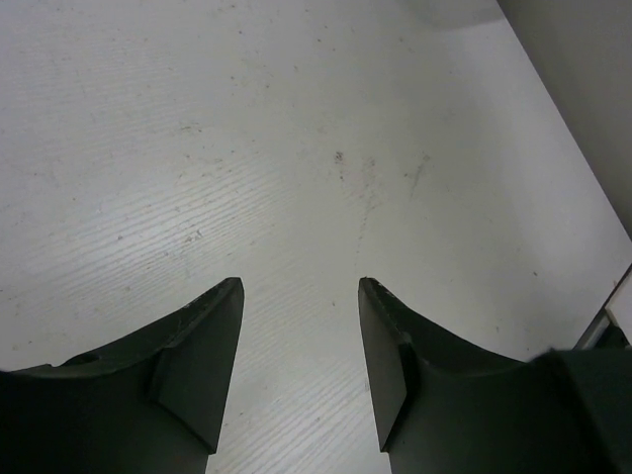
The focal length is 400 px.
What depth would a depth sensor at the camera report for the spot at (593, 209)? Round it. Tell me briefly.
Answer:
Close to 49 centimeters.
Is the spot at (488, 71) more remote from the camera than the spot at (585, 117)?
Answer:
No
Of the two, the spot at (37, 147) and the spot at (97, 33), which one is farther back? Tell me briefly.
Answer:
It would be the spot at (97, 33).
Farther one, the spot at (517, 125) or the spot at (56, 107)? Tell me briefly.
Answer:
The spot at (517, 125) is the more distant one.
